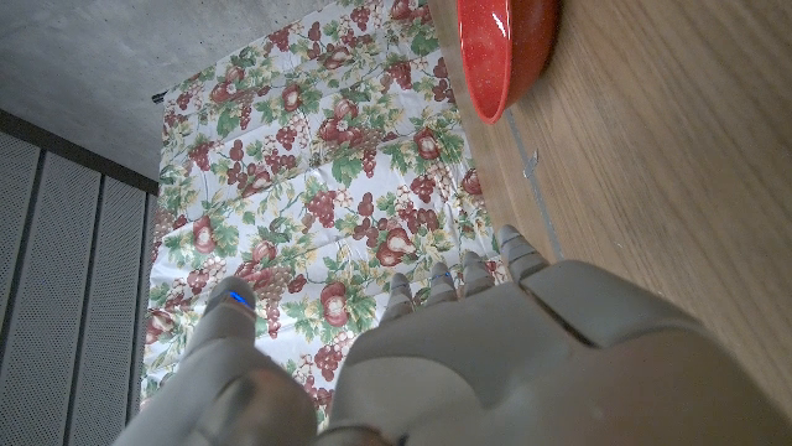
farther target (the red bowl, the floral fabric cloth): The floral fabric cloth.
